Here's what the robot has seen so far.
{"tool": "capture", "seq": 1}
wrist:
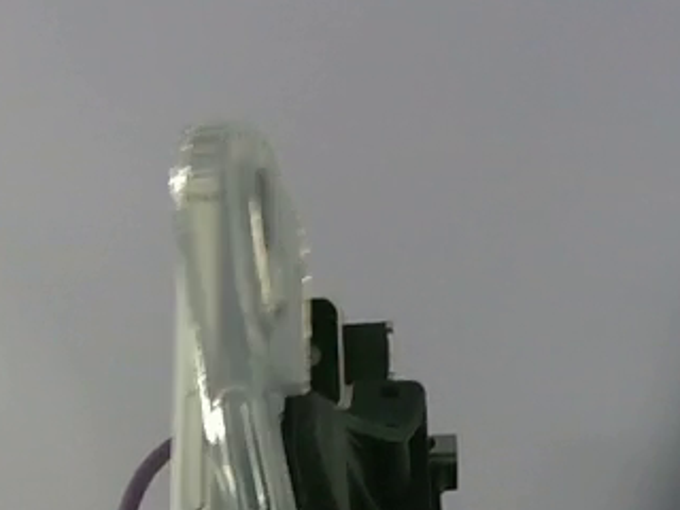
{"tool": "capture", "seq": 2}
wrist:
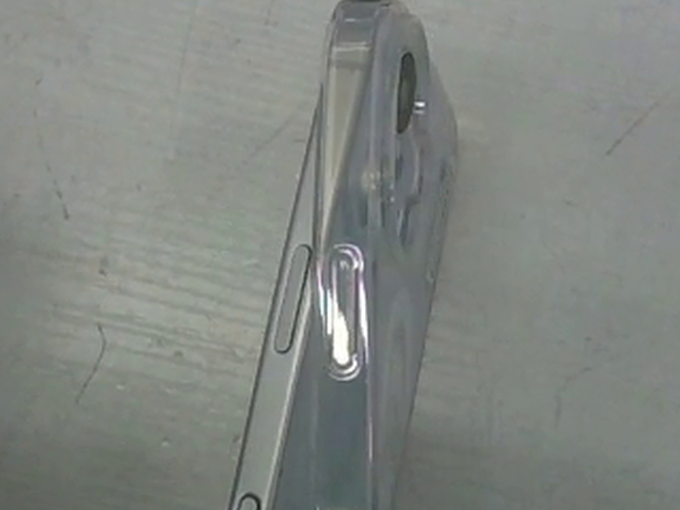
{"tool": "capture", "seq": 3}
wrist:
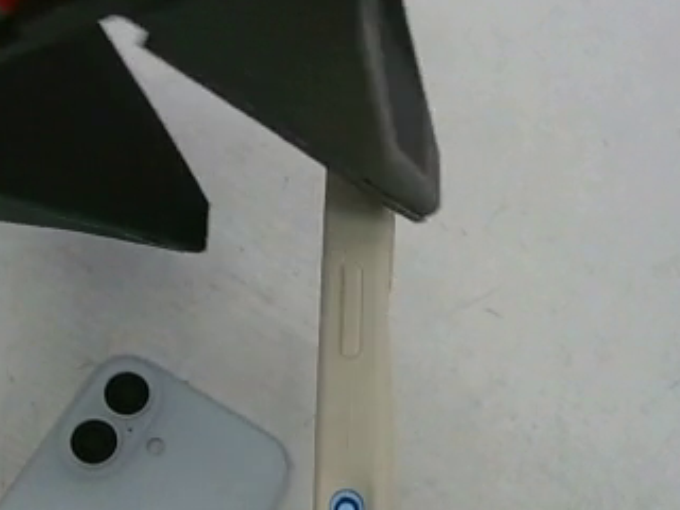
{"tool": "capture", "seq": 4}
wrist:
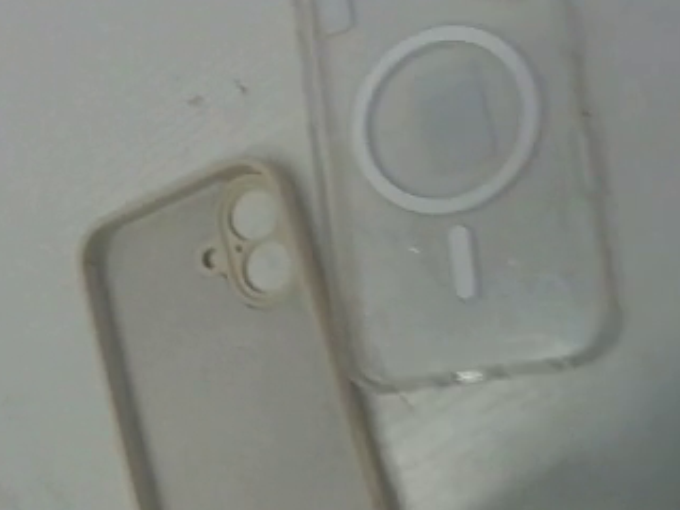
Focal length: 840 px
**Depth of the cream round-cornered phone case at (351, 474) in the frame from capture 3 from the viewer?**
12.2 cm.

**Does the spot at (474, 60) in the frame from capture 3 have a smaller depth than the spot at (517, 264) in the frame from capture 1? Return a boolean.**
True

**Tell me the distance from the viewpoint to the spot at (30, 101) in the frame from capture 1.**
50.3 cm.

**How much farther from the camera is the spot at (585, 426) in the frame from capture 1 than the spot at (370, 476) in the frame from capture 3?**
43.5 cm.

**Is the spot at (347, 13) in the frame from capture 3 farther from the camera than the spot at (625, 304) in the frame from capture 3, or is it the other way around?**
The spot at (625, 304) in the frame from capture 3.

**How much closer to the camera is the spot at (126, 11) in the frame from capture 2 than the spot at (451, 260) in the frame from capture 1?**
32.9 cm.

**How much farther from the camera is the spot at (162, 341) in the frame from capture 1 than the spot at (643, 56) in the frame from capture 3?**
19.3 cm.

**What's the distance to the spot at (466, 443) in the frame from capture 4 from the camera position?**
22.1 cm.

